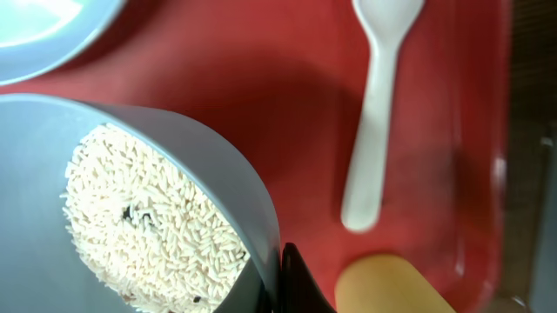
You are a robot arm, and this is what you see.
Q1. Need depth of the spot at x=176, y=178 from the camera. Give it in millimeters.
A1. It's roughly 110mm from the lens.

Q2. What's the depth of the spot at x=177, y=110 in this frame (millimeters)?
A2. Close to 143mm.

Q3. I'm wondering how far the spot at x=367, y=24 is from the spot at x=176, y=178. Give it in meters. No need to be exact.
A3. ~0.10m

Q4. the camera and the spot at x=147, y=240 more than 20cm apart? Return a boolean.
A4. False

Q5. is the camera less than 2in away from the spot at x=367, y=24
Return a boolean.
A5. False

